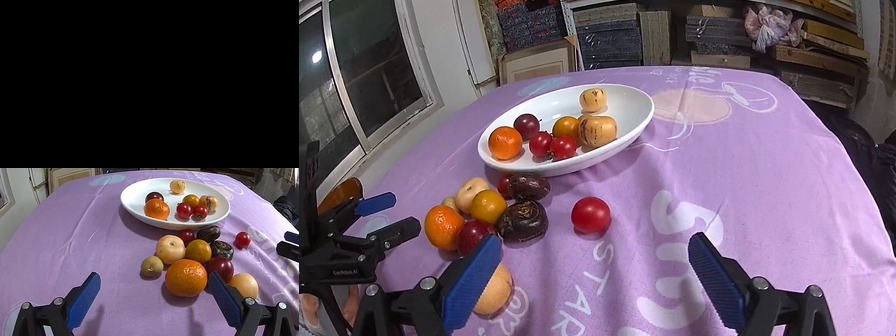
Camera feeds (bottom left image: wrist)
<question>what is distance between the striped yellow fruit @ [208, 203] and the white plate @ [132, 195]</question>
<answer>About 0.186 m</answer>
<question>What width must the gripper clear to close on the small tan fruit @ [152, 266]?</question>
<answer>About 0.029 m</answer>
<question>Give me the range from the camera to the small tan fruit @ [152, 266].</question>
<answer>About 0.167 m</answer>
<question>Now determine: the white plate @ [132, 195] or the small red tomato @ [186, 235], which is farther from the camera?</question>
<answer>The white plate</answer>
